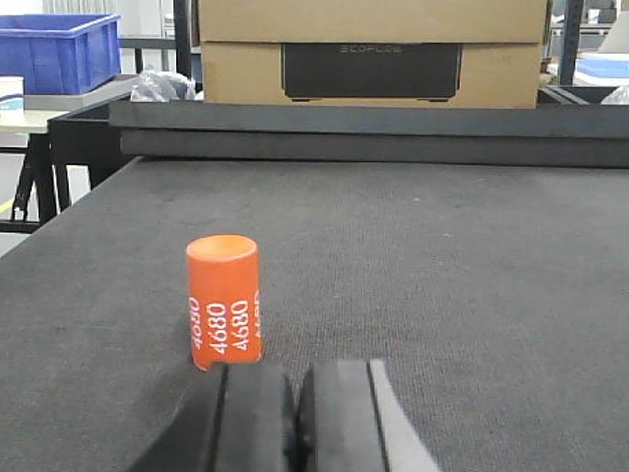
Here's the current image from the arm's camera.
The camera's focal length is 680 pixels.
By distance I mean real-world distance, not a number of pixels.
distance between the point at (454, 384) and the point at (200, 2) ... 67 cm.
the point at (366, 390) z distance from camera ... 10 cm.
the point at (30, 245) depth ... 65 cm.
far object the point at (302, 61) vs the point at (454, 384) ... The point at (302, 61).
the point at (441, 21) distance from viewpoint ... 89 cm.
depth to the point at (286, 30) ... 89 cm.
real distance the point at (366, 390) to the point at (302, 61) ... 85 cm.
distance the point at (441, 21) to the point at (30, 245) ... 57 cm.
